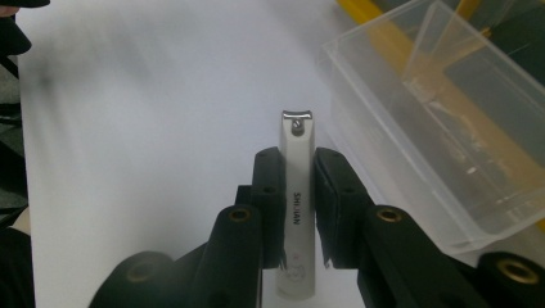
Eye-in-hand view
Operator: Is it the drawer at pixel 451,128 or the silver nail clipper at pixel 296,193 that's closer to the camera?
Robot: silver nail clipper
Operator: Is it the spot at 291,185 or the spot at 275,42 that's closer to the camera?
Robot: spot at 291,185
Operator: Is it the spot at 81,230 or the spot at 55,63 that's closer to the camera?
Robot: spot at 81,230
